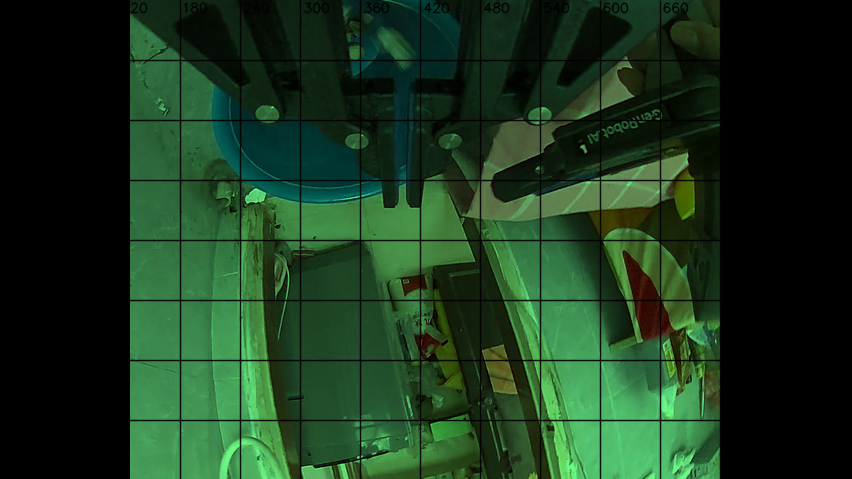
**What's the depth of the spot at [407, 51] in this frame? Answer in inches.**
roughly 13.7 inches

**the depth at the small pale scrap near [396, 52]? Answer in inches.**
roughly 14.7 inches

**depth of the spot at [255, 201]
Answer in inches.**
roughly 31.7 inches

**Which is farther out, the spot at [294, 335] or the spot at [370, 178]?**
the spot at [294, 335]

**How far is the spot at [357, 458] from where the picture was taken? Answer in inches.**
roughly 29.9 inches

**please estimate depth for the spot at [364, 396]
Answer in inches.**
roughly 34.5 inches

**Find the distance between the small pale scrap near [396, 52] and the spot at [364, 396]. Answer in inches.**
roughly 39.3 inches

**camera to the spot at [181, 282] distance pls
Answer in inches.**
roughly 19.5 inches

